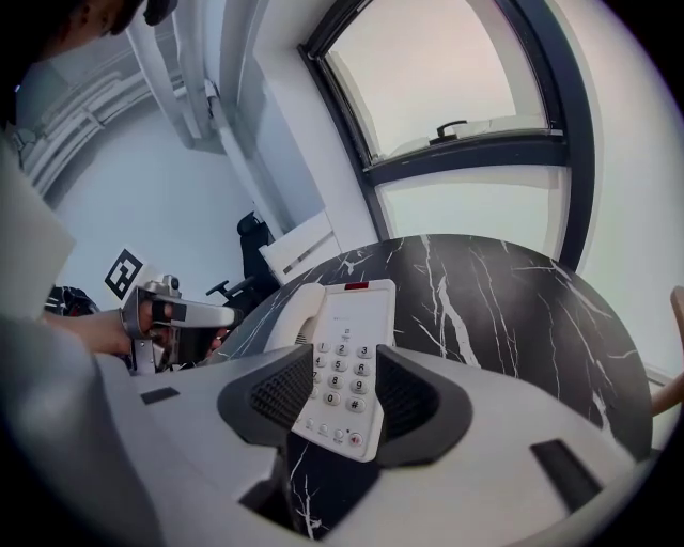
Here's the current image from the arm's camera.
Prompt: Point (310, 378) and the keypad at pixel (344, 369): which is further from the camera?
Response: Looks like the keypad at pixel (344, 369).

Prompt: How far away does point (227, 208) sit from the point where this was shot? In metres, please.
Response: Its depth is about 1.344 metres.

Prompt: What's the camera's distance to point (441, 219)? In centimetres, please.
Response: Approximately 70.2 centimetres.

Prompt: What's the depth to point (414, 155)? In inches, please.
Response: Close to 22.5 inches.

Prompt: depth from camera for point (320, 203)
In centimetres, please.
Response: Looks like 80.5 centimetres.

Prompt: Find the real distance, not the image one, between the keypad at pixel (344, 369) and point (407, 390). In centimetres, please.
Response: I get 10.1 centimetres.

